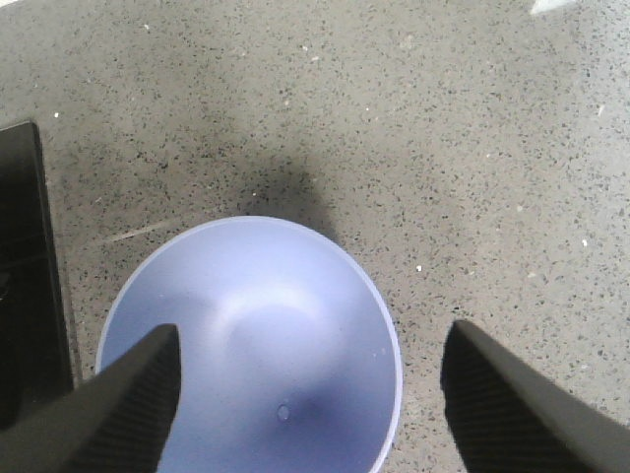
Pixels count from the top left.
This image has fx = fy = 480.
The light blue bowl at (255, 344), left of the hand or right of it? Left
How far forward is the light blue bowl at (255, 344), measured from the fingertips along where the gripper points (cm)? Approx. 15.3 centimeters
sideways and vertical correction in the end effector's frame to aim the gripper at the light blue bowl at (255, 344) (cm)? 3.7 centimeters left; 10.0 centimeters down
